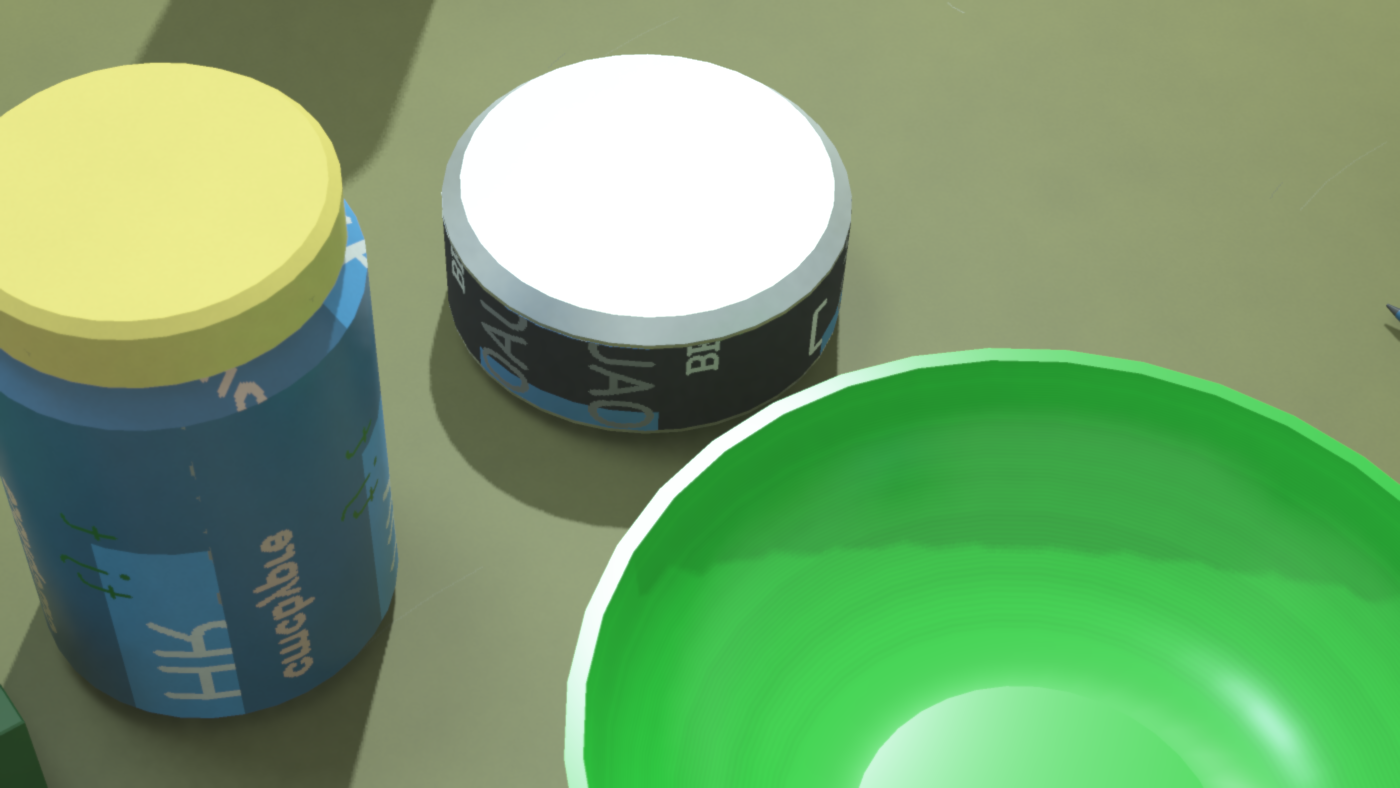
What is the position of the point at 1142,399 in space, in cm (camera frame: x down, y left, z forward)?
(0.1, -8.4, 42.8)

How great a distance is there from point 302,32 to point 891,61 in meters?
0.14

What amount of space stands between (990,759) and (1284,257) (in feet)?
0.51

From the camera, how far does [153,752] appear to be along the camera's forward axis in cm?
41.3

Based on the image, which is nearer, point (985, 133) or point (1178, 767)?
point (1178, 767)

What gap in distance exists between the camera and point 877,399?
1.394 feet

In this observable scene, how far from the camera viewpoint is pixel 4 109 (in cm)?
52.2

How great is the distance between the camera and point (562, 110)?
47.8 cm

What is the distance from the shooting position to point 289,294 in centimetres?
34.7

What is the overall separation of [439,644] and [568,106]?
0.396 ft

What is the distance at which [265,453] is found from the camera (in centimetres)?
36.2

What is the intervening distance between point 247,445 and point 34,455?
3.5cm

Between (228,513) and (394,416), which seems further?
(394,416)

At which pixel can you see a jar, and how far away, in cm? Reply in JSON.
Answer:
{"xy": [190, 389], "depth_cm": 35.0}

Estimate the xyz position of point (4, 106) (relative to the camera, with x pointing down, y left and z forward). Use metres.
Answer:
(-0.067, 0.161, 0.523)

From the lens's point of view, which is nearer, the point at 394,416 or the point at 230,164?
the point at 230,164

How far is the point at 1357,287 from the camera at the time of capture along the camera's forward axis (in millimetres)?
502

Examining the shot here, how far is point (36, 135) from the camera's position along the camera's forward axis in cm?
36.2
